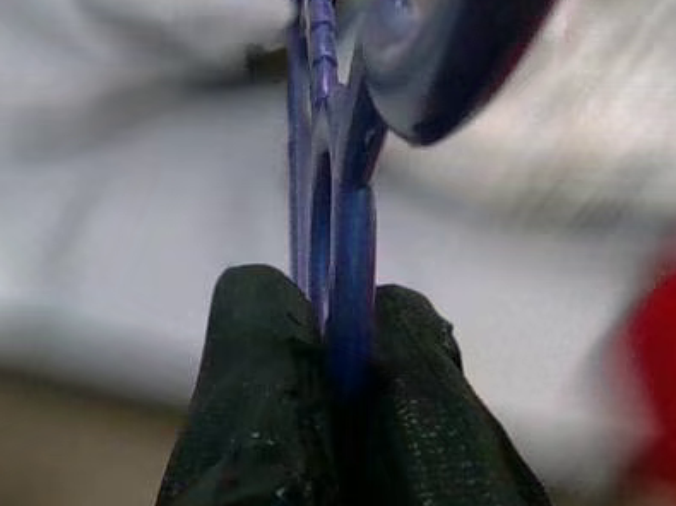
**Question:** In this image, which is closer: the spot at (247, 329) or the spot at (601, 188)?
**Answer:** the spot at (247, 329)

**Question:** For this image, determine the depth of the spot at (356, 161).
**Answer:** 7.4 centimetres

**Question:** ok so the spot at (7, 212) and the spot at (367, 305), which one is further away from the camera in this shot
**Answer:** the spot at (7, 212)

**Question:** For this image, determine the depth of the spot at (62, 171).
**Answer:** 24.5 centimetres

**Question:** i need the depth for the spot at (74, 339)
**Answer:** 20.1 centimetres

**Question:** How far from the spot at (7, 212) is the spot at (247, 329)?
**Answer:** 19.4 centimetres

